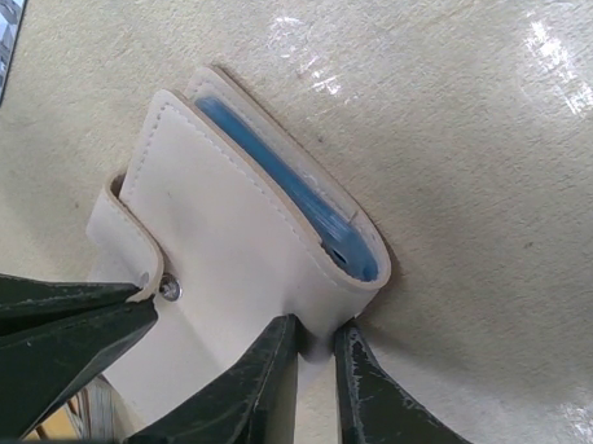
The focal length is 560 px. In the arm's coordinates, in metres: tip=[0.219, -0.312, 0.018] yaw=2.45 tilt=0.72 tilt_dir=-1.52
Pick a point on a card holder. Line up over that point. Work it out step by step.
Card holder: pixel (225, 214)
Where the gripper would land: (333, 319)
Gap right in the picture ≈ -0.024 m
Gap up in the picture ≈ 0.031 m
Picture right, in the arm's axes = (cos(yaw), sin(yaw)) = (cos(2.45), sin(2.45)) = (-0.770, 0.638)
Picture up, in the arm's axes = (-sin(yaw), cos(yaw)) = (-0.638, -0.770)
Move = gap right × picture right + gap up × picture up = -0.024 × (-0.770, 0.638) + 0.031 × (-0.638, -0.770) = (-0.001, -0.039) m
Target = tip + move = (0.219, -0.312) + (-0.001, -0.039) = (0.218, -0.351) m
Distance to move = √((-0.001)² + (-0.039)²) = 0.039 m
Lined up already (within 0.02 m)? 0.039 ≥ 0.02, so no
